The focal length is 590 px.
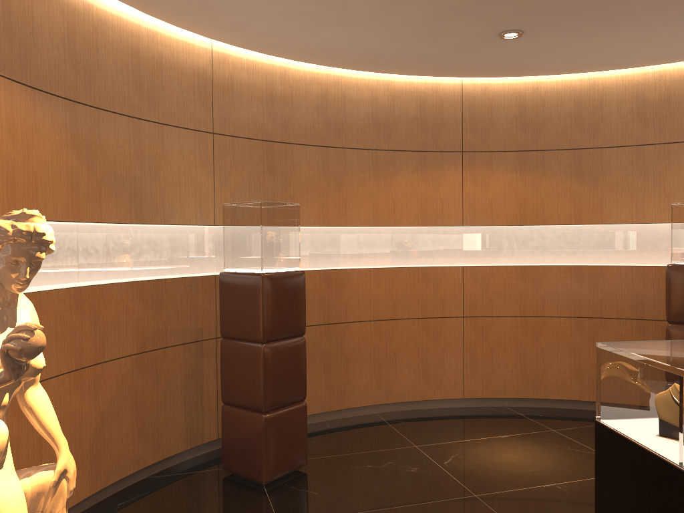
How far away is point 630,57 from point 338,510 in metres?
4.49

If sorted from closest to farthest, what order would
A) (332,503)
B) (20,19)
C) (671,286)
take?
(20,19), (332,503), (671,286)

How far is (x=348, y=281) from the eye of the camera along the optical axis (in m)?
5.67

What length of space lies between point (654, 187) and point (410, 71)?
101 inches

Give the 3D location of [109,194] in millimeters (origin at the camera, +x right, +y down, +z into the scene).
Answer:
(-1552, -412, 3948)

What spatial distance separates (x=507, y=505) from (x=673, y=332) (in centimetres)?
216

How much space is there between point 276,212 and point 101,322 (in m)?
1.38

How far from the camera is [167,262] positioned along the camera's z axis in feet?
14.6

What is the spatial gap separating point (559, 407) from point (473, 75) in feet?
11.2

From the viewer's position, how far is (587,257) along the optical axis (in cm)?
584

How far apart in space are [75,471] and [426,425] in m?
3.82

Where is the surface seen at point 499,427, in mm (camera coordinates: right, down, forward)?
(1439, 1560, 5395)

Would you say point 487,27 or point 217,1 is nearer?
point 217,1

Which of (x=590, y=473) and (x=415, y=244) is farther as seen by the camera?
(x=415, y=244)

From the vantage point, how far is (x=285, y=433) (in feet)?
13.9

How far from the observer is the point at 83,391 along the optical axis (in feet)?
12.2

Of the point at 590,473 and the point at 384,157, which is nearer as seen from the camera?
the point at 590,473

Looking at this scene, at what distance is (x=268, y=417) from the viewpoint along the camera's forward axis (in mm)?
4121

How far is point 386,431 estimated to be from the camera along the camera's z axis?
533 centimetres

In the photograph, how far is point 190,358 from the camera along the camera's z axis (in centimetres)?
463

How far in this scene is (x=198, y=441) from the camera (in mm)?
4700

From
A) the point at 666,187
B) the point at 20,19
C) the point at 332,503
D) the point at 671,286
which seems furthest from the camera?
the point at 666,187

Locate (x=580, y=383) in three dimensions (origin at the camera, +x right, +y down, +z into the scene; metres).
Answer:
(2.37, 1.26, 5.89)
